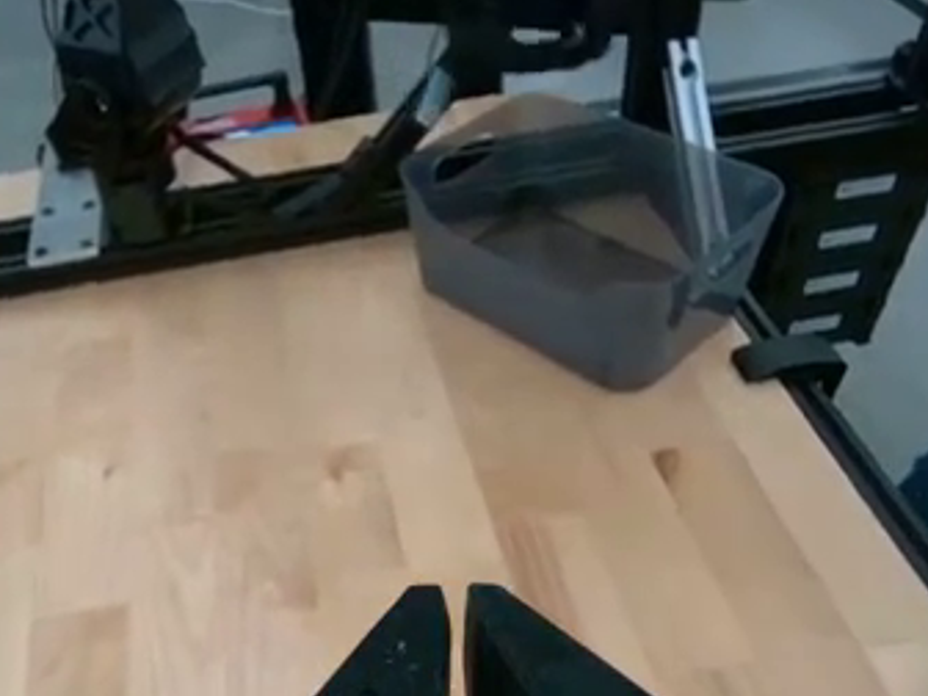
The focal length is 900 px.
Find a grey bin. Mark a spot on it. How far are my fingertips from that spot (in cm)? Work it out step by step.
Where the fingertips would meet: at (451, 641), depth: about 11.0 cm
Grey bin: at (556, 236), depth: about 61.5 cm
Forward = object depth - fingertip depth = 61.5 - 11.0 = 50.5 cm
Right of the fingertips: about 11.9 cm
Down from the fingertips: about -19.0 cm
Total distance = sqrt(forward^2 + right^2 + down^2) = sqrt(50.5^2 + 11.9^2 + (-19.0)^2) = 55.3 cm
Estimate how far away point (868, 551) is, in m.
0.43
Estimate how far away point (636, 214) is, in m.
0.58
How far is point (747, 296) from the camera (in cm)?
56.0
